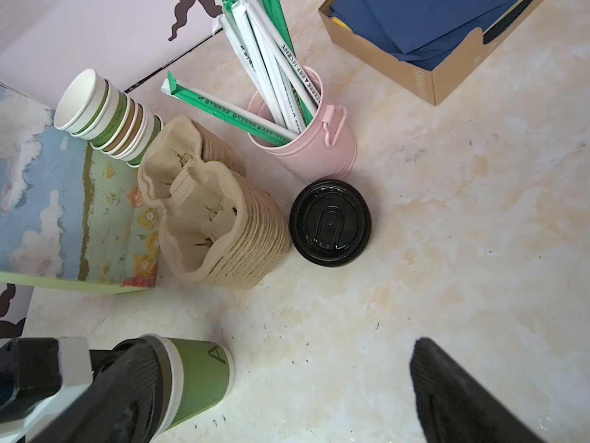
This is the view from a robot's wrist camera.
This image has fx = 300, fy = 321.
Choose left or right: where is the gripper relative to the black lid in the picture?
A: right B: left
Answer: B
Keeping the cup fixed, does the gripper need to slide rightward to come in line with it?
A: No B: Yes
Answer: B
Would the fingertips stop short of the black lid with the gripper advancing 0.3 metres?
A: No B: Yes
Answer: A
